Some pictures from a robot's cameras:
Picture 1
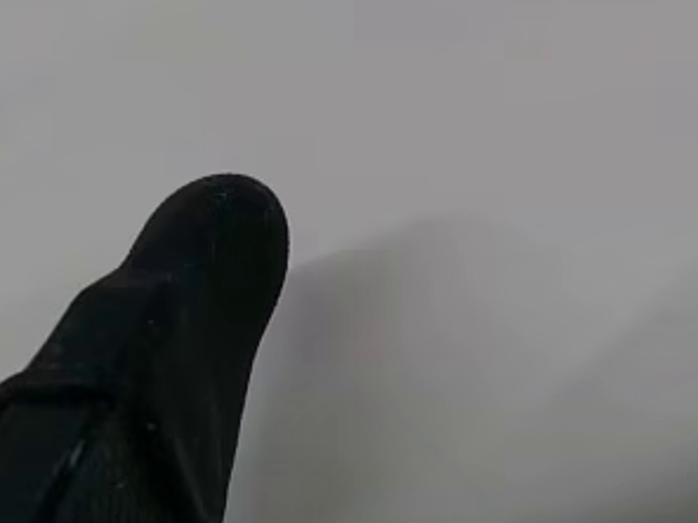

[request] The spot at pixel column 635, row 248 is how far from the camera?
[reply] about 5.1 inches
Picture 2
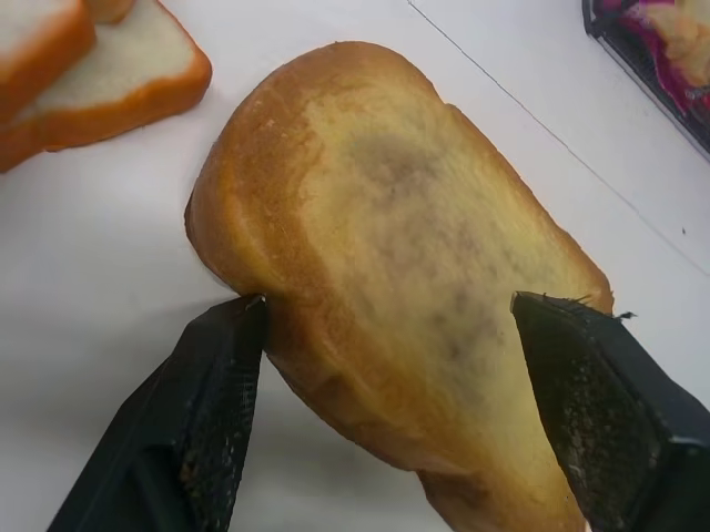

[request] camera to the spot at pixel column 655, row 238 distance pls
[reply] about 10.4 inches
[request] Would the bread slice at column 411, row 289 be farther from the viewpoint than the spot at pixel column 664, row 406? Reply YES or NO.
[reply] YES
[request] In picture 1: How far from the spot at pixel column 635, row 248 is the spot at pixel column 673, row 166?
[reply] about 0.7 inches
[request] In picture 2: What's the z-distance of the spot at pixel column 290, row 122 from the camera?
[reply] about 4.0 inches
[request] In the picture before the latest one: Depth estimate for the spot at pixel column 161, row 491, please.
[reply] about 2.9 inches
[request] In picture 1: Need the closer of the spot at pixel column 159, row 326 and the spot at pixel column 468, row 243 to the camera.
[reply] the spot at pixel column 159, row 326
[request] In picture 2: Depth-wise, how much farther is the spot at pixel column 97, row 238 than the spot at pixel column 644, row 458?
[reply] about 1.4 inches
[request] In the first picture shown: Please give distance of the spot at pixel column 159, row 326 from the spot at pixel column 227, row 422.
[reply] about 0.6 inches
